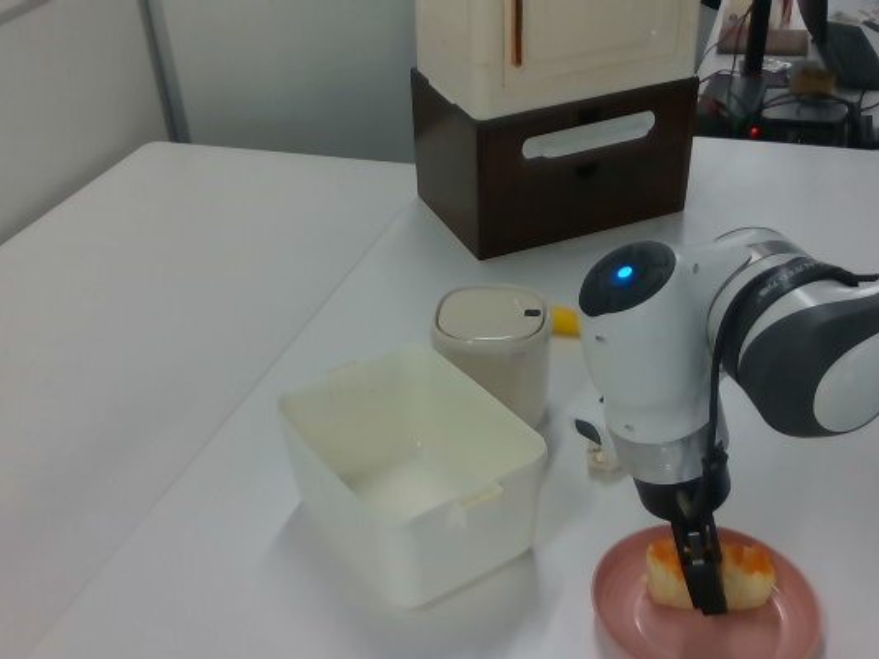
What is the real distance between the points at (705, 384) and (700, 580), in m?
0.179
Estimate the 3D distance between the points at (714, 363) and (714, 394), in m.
0.024
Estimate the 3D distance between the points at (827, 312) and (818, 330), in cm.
1.7
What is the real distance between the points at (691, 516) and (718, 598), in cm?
7.7
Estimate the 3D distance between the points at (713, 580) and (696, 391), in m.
0.177
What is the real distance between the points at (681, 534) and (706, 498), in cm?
4.3
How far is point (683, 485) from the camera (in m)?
0.789
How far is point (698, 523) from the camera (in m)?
0.810
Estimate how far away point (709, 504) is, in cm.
80.0
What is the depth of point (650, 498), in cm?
80.9
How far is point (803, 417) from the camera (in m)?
0.647
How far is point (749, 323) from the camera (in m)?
0.674
